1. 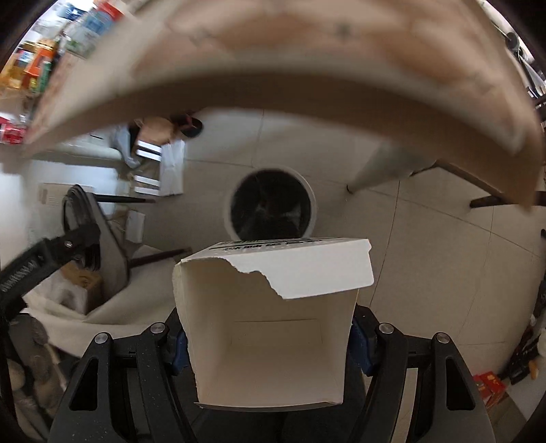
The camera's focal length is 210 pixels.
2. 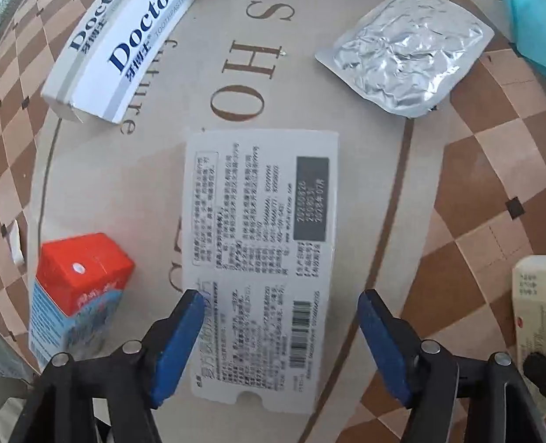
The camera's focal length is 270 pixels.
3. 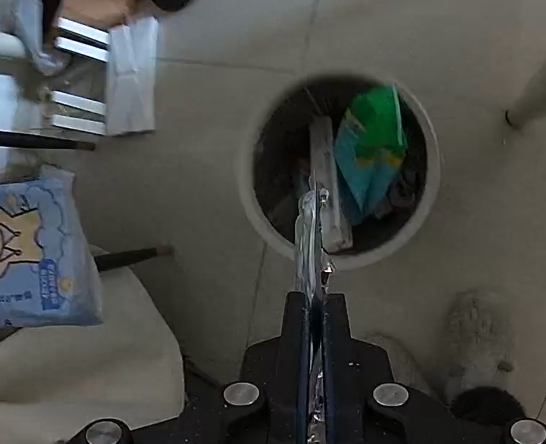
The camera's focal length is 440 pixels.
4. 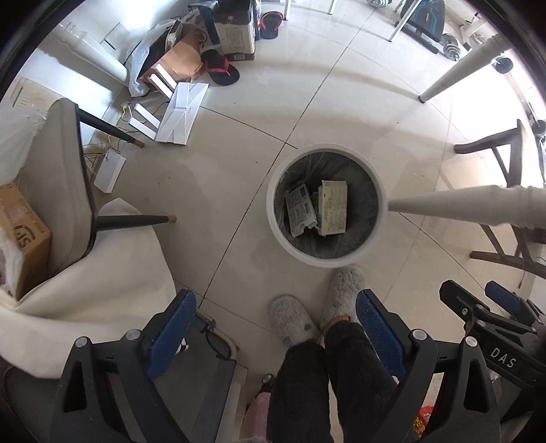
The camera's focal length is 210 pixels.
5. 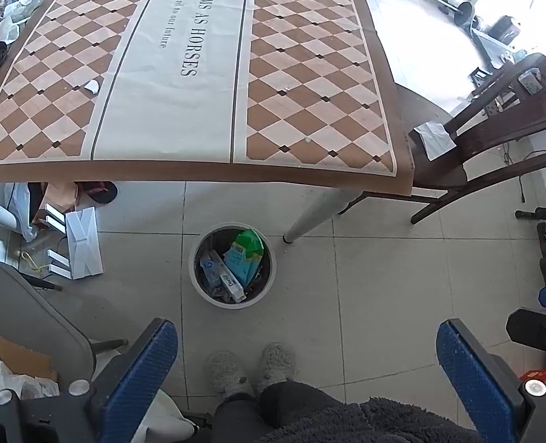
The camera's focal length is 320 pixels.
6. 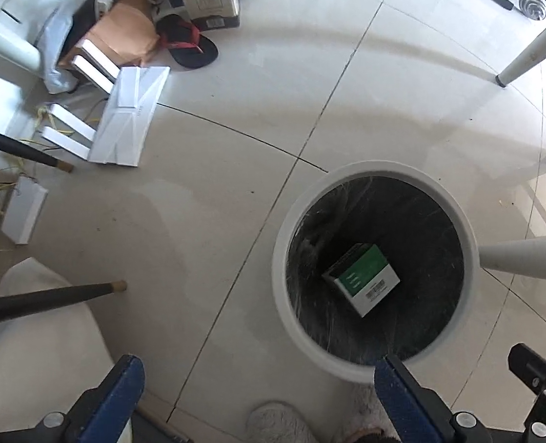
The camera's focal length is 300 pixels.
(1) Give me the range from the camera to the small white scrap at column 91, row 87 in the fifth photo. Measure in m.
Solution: 0.455
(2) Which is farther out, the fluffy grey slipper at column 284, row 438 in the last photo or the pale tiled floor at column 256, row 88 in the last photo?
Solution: pale tiled floor
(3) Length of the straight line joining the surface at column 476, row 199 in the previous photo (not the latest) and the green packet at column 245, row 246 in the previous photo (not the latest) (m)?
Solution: 1.400
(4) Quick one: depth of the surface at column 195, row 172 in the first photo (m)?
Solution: 0.885
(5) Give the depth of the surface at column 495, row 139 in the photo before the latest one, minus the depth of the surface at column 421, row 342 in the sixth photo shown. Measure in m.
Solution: 0.563
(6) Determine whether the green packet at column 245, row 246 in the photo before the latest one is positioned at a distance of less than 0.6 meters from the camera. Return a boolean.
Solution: false
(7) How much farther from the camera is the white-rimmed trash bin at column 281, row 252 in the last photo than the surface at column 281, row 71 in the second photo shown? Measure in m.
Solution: 0.191
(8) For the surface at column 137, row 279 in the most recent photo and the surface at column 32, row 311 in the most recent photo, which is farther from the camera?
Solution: surface at column 137, row 279 in the most recent photo
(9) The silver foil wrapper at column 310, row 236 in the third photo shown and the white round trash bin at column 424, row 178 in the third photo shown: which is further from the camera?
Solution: white round trash bin
